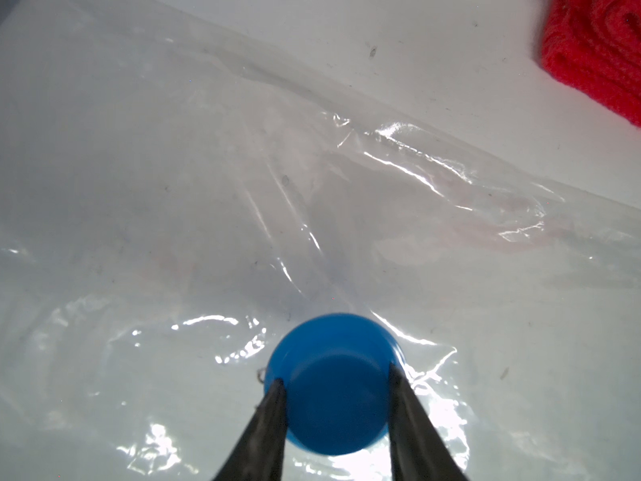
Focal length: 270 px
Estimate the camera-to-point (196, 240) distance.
~15.3 cm.
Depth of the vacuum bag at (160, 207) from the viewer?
~15.3 cm.
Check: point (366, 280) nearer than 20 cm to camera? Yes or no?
Yes.
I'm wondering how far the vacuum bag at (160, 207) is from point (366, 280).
~12.0 cm.
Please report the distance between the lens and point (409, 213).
~15.8 cm.
